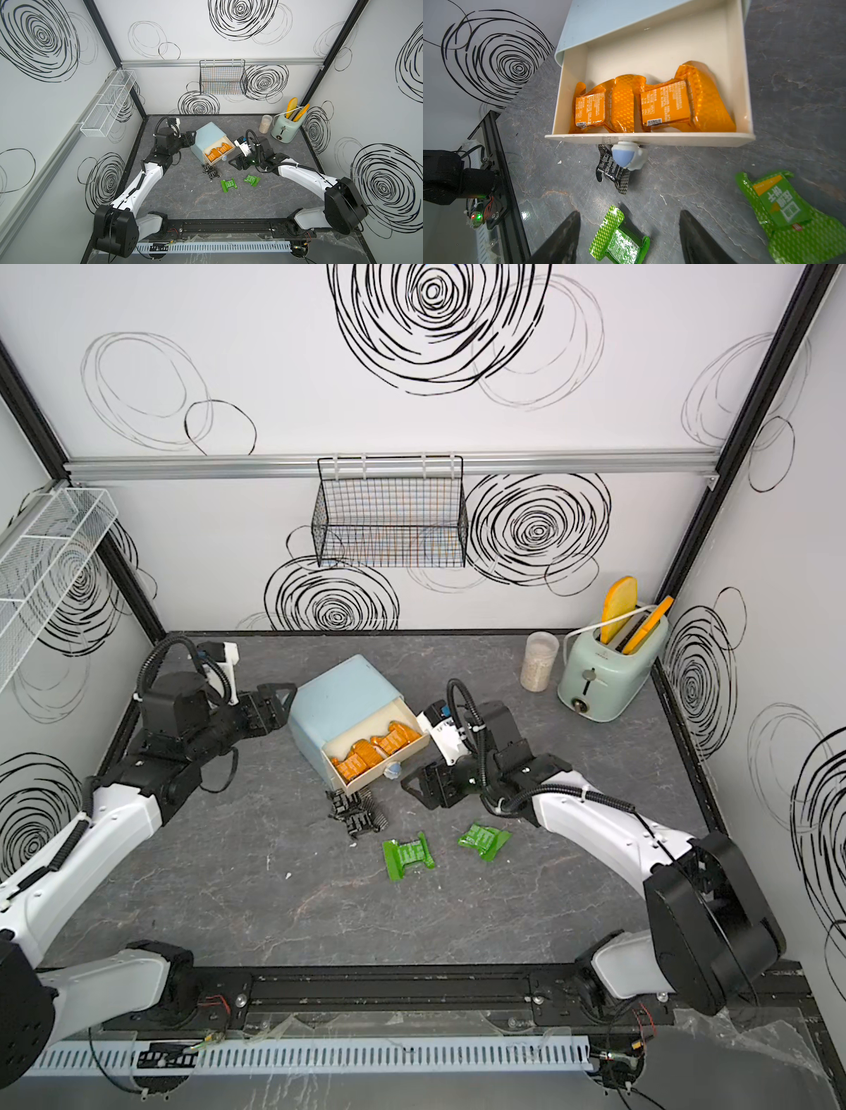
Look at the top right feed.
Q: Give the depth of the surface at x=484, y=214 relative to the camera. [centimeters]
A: 34.4 cm.
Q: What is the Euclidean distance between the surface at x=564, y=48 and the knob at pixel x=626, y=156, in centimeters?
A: 11.6 cm.
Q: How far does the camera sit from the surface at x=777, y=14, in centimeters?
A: 23.9 cm.
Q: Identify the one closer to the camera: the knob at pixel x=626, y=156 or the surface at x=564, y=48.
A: The knob at pixel x=626, y=156.
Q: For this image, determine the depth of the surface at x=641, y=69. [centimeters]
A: 16.4 cm.
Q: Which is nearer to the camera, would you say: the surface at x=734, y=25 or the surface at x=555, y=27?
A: The surface at x=734, y=25.
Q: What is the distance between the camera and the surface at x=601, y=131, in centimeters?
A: 15.9 cm.
